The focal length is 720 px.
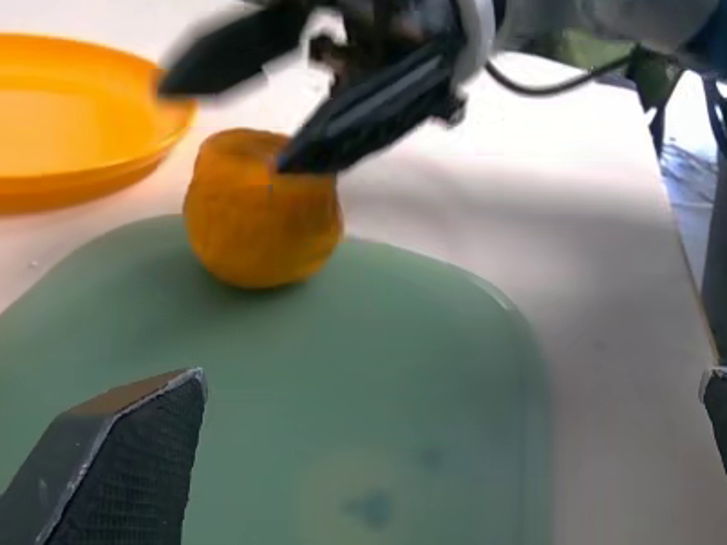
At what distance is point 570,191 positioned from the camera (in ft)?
1.509

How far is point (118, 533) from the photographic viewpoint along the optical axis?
7.1cm

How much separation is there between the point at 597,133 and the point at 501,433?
14.90 inches

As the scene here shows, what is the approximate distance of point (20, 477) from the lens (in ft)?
0.223

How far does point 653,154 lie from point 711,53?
233mm

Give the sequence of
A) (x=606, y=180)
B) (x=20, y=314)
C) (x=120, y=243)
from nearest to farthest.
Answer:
(x=20, y=314) → (x=120, y=243) → (x=606, y=180)

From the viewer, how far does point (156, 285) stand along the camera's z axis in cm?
30.8

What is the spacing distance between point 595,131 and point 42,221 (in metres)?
0.414

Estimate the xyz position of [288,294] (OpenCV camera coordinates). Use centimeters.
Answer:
(-3.2, 1.0, 31.3)

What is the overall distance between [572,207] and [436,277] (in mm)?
140

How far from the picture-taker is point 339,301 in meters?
0.313

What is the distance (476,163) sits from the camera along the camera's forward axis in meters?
0.473

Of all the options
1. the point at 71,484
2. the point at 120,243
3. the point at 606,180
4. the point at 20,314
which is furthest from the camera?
the point at 606,180

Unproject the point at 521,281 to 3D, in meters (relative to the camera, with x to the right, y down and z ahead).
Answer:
(0.079, 0.005, 0.355)

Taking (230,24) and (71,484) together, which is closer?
(71,484)

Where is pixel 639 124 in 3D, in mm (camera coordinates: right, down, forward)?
(232, -124, 605)

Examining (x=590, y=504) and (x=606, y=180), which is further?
(x=606, y=180)

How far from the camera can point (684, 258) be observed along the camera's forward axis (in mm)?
402

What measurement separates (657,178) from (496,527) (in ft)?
1.225

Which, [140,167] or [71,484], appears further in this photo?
[140,167]

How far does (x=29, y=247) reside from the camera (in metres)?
0.329

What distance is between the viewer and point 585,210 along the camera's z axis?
0.437 meters

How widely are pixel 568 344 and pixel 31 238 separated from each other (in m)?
0.249
